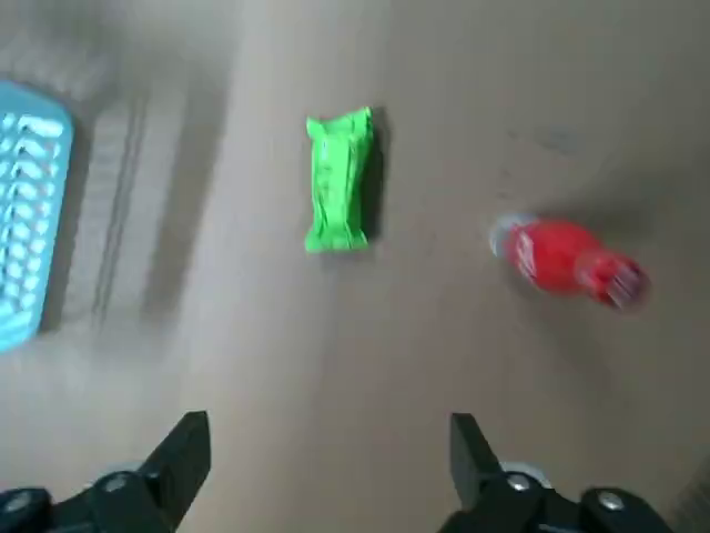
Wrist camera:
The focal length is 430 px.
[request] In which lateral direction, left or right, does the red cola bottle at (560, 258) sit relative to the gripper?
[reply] right
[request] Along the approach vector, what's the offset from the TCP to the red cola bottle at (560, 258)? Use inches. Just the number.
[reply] 5.1
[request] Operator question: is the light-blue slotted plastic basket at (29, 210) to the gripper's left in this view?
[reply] Yes
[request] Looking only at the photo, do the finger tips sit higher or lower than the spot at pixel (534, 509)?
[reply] Higher
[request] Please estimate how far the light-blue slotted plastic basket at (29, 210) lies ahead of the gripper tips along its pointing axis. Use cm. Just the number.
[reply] 24.0
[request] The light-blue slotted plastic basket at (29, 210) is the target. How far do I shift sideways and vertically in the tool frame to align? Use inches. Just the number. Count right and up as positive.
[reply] [-11.4, 3.1]
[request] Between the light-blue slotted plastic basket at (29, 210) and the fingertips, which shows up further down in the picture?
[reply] The fingertips
